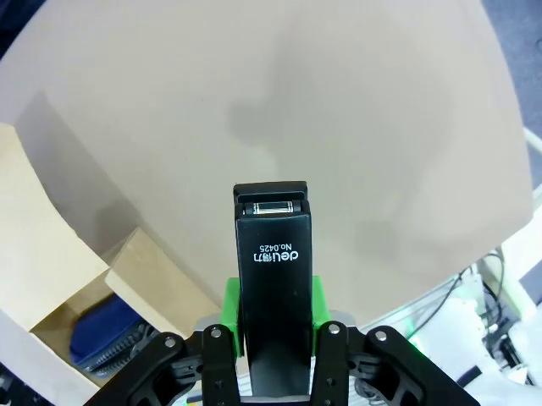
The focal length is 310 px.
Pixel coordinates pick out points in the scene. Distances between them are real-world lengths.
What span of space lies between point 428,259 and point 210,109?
32.8 cm

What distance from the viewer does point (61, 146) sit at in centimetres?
29.4

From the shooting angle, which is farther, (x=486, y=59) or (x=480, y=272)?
(x=480, y=272)

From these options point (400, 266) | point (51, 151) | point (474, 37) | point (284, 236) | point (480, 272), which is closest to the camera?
point (284, 236)

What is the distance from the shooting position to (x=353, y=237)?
35.5 centimetres

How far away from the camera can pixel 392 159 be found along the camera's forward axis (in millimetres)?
314

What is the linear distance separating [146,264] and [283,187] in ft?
0.831

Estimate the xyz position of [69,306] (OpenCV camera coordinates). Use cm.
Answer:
(-32.8, 16.1, 40.4)

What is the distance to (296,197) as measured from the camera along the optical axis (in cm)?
12.2

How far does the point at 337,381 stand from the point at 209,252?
29.3 centimetres

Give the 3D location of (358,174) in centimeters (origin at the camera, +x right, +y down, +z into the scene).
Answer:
(9.3, -3.5, 32.1)

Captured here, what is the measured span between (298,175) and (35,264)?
1.025ft

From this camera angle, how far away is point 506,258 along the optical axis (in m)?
0.563

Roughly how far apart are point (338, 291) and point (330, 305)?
0.089 ft

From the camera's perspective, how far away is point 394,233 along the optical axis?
354 millimetres

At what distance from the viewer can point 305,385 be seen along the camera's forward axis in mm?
127

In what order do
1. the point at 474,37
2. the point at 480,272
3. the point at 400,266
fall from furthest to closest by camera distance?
the point at 480,272 > the point at 400,266 > the point at 474,37

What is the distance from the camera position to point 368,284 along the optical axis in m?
0.388

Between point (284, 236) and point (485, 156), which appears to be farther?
point (485, 156)

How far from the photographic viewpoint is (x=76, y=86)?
10.48 inches

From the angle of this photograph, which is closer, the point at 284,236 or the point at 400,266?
the point at 284,236

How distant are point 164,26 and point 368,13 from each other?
0.197 meters

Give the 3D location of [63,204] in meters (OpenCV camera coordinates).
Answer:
(-0.262, -0.004, 0.326)
